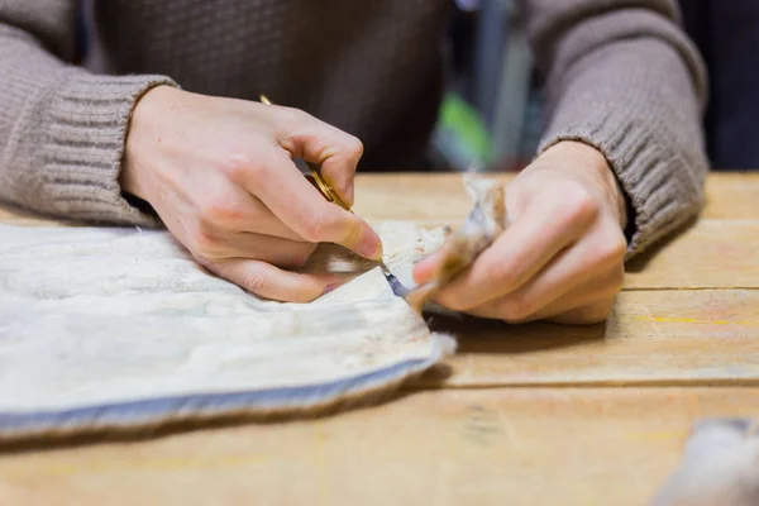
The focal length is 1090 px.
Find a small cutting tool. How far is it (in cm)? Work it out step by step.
Position in the image: (342, 204)
Edge pixels: (261, 95), (402, 297)
Apparent span = √((402 − 261)² + (297 − 95)²) = 246 px
True span ≈ 12.5 cm
Distance from the camera = focal length × true span / apparent span = 1090 × 12.5 / 246 = 55.4 cm
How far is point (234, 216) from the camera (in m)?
0.536
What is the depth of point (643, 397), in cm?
49.6
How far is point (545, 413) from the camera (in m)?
0.484
